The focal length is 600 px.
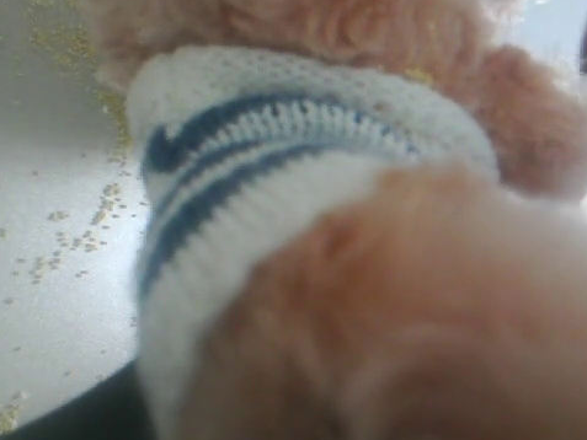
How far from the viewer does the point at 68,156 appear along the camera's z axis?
241mm

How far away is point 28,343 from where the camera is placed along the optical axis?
233 millimetres

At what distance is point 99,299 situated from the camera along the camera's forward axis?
268 millimetres

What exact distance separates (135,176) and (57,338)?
0.259 feet

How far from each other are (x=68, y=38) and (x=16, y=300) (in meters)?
0.099

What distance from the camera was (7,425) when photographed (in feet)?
0.748

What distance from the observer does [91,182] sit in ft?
0.840

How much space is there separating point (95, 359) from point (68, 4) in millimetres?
147

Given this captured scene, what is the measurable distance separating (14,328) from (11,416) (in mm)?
32

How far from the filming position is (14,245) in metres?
0.221

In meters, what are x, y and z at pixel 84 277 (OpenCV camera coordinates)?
(-0.086, 0.023, 0.258)

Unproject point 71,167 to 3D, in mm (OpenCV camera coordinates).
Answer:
(-87, -21, 244)

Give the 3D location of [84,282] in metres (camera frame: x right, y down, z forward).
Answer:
(-0.086, 0.025, 0.258)

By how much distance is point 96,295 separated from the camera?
10.51 inches

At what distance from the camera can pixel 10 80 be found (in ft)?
0.692

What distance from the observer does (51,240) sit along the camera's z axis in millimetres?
237
